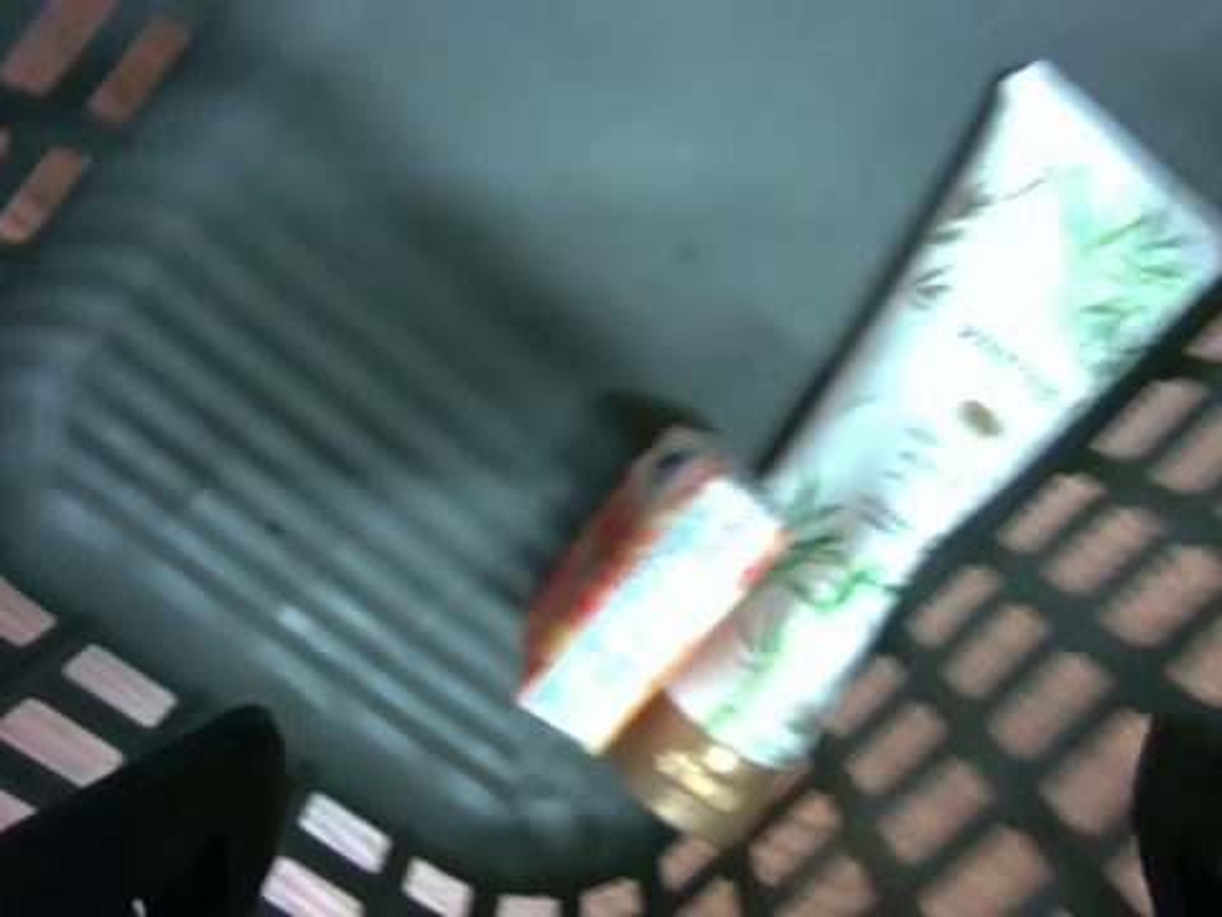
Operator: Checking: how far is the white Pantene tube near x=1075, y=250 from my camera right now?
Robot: 21.2cm
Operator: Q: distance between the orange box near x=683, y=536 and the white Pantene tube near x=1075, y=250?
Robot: 12.5cm
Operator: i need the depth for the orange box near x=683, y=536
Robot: 18.7cm
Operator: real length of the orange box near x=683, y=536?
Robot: 7.3cm
